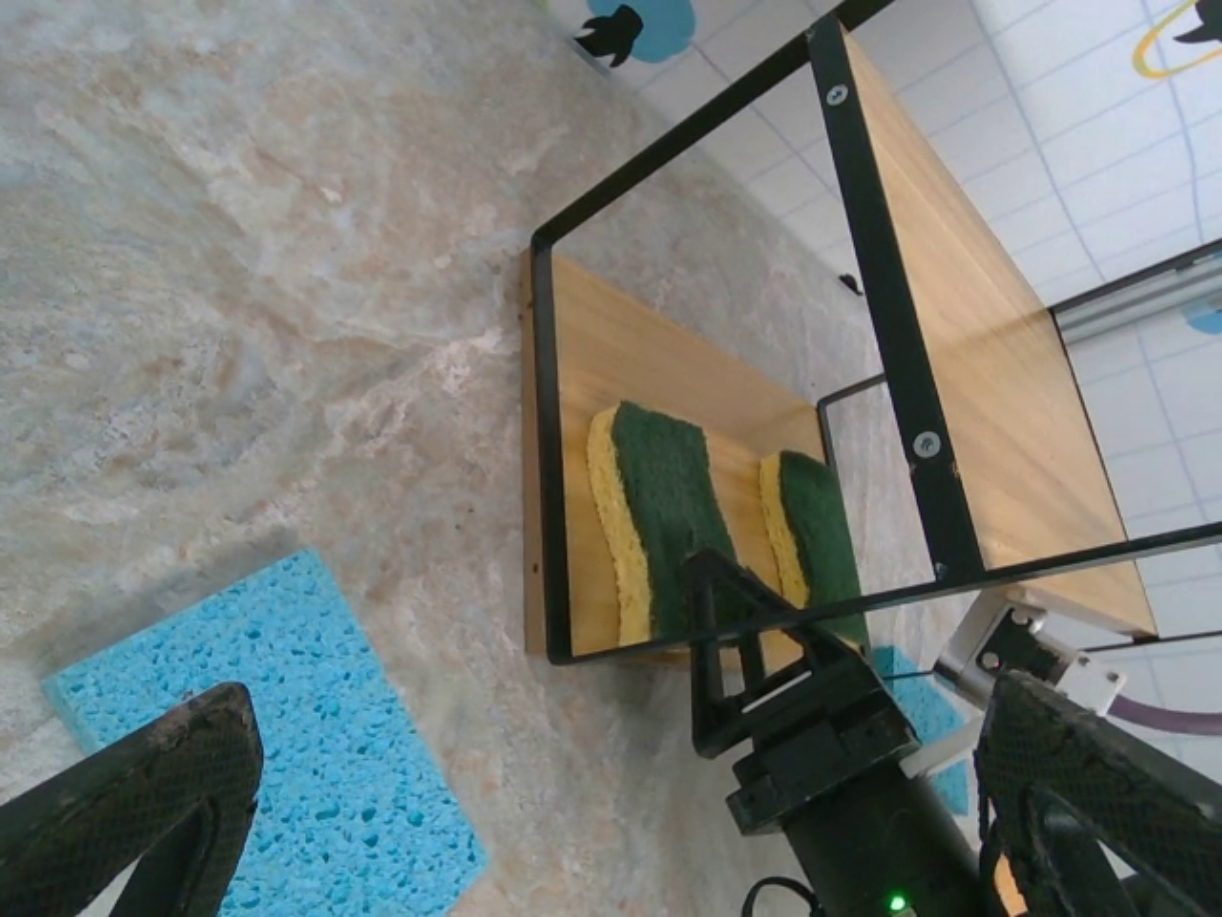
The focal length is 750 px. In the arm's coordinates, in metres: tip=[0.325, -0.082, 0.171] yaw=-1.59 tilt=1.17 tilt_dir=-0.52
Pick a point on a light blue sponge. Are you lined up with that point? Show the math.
Light blue sponge: pixel (363, 831)
Going straight down, the gripper lands at: (152, 780)
Error right in the image ~ 0.056 m
Error up in the image ~ -0.012 m
Image right, in the arm's axes = (cos(yaw), sin(yaw)) = (cos(-1.59), sin(-1.59)) = (-0.019, -1.000)
Image up, in the arm's axes = (-sin(yaw), cos(yaw)) = (1.000, -0.019)
Move = error right * image right + error up * image up = 0.056 * (-0.019, -1.000) + (-0.012) * (1.000, -0.019) = (-0.013, -0.056) m
Goal = tip + move = (0.325, -0.082) + (-0.013, -0.056) = (0.312, -0.138) m
Length of the move = sqrt((-0.013)**2 + (-0.056)**2) = 0.057 m
Lined up (within 0.02 m)? 0.057 >= 0.02, so no
